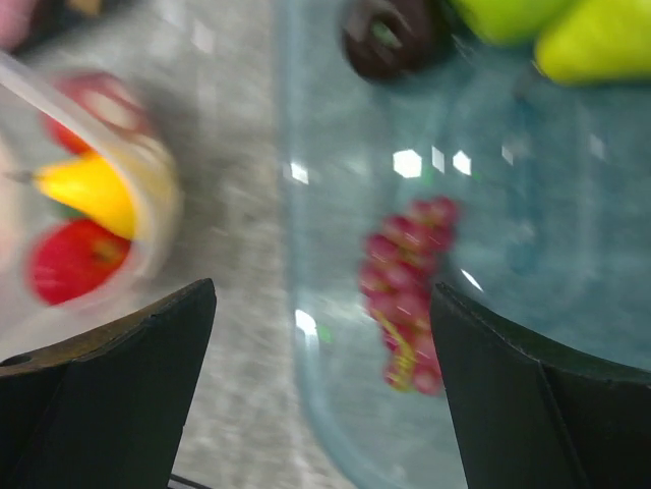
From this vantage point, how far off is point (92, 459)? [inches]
3.1 inches
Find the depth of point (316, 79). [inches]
11.7 inches
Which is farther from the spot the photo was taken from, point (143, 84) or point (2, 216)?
point (2, 216)
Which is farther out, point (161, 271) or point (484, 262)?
point (161, 271)
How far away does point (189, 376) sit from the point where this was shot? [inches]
5.0 inches
